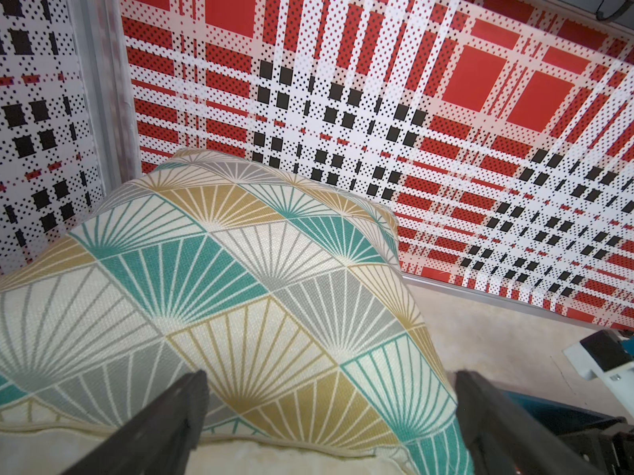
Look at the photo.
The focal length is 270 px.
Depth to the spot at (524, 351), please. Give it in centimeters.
I'd say 45.6 cm.
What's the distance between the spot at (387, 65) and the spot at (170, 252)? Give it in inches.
Approximately 14.9 in.
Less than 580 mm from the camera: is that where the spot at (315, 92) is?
yes
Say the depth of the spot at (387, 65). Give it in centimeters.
Maybe 39.3 cm.
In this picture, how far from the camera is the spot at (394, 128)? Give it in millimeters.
443 mm or so.
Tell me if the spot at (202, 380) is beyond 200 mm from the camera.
no
